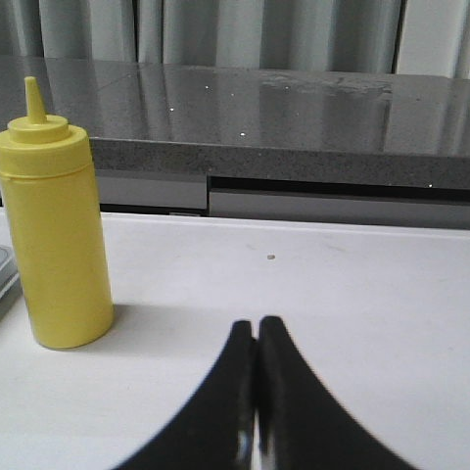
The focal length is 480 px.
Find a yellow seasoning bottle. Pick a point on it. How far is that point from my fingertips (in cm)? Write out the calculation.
Where the fingertips would meet: at (268, 355), depth ≈ 11.7 cm
Yellow seasoning bottle: at (52, 235), depth ≈ 32.6 cm
Forward = object depth - fingertip depth = 32.6 - 11.7 = 20.9 cm
Right of the fingertips ≈ -14.0 cm
Down from the fingertips ≈ -2.4 cm
Straight-line distance = sqrt(forward^2 + right^2 + down^2) = sqrt(20.9^2 + (-14.0)^2 + (-2.4)^2) = 25.3 cm
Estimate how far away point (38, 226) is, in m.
0.322
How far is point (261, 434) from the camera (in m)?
0.096
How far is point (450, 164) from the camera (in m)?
0.551
